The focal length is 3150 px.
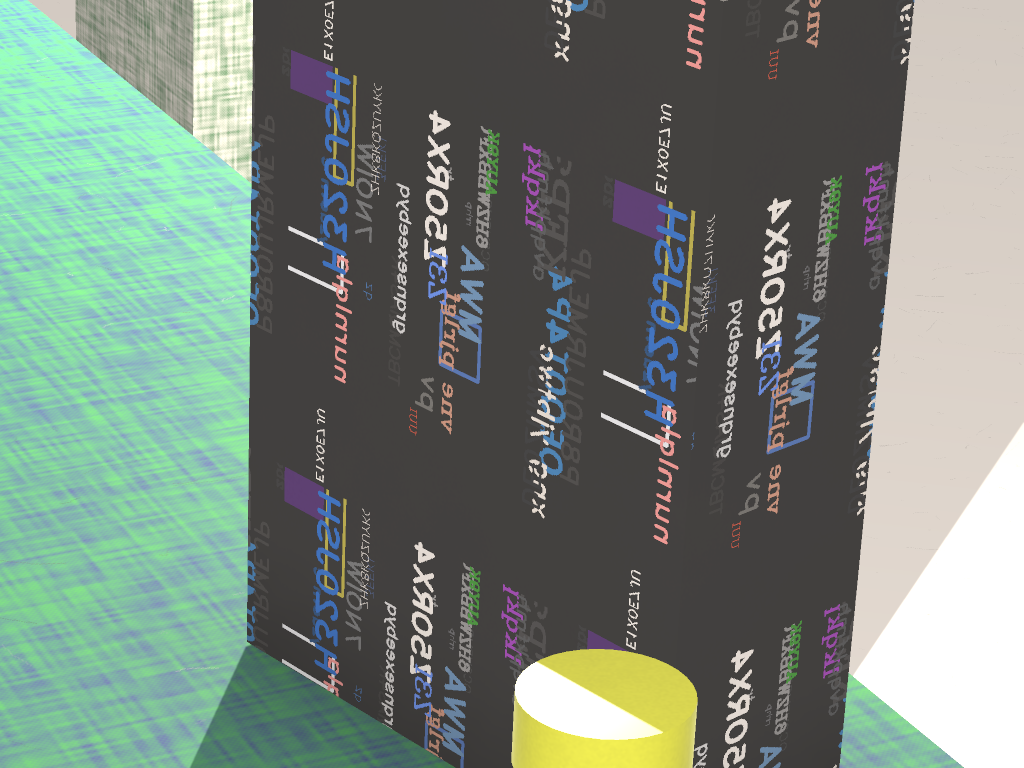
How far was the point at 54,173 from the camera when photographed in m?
1.13

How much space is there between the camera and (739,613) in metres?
0.70

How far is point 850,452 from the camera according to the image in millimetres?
712

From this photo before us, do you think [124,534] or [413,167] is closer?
[413,167]

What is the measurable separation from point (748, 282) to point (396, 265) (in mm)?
100

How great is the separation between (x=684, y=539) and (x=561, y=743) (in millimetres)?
179

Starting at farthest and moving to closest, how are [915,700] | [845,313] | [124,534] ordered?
[915,700], [124,534], [845,313]

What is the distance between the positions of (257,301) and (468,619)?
0.10 metres

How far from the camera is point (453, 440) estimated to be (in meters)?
0.73

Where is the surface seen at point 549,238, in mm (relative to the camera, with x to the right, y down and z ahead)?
(8, -32, 688)

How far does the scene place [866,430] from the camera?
713 millimetres

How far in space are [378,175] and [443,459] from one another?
0.223 feet

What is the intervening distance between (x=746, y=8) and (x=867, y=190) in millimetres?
65

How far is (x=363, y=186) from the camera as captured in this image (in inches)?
28.80

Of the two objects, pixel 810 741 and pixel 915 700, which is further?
pixel 915 700

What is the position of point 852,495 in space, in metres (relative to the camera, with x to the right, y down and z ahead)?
(0.078, 0.025, 0.718)

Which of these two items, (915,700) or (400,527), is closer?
(400,527)

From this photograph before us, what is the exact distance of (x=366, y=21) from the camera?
0.72 meters

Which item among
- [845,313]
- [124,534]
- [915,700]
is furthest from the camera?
[915,700]

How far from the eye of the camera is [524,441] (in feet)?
2.33

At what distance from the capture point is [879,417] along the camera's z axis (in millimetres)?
2932

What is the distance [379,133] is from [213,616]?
0.544 feet

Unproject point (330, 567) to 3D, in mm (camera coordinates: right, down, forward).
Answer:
(-45, 45, 779)
